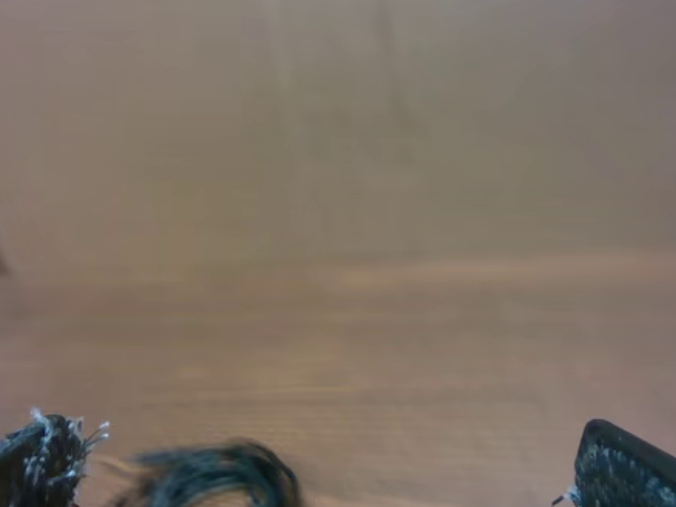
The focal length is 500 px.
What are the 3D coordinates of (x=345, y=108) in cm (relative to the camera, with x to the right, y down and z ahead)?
(0.9, -17.6, 61.2)

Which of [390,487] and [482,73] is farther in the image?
[482,73]

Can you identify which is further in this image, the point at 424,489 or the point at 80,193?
the point at 80,193

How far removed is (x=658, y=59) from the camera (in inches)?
19.07

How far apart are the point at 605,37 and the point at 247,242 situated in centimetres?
51.1

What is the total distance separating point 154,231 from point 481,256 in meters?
0.506

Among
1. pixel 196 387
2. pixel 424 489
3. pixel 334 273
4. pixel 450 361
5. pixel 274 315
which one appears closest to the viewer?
pixel 424 489

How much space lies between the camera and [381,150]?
0.618 m

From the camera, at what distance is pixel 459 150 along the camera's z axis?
1.917ft

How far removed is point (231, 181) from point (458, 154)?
0.317 m

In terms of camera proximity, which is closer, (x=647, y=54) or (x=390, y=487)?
(x=390, y=487)

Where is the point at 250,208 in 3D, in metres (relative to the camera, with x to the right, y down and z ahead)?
(-0.126, -0.064, 0.718)

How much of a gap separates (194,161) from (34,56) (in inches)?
11.79

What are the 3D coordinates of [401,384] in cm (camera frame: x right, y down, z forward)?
(5.3, 11.1, 42.3)

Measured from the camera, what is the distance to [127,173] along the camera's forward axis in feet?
2.536

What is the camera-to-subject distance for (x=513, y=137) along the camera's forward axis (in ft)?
1.832

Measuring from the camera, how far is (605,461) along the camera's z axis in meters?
0.085

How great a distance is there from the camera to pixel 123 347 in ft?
1.924

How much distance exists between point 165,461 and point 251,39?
48.6 cm

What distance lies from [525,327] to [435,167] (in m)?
0.230

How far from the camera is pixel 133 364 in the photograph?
54.6 centimetres

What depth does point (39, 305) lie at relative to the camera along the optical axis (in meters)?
0.775

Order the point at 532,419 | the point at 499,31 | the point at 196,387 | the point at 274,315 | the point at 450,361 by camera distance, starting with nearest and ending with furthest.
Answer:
1. the point at 532,419
2. the point at 450,361
3. the point at 196,387
4. the point at 499,31
5. the point at 274,315
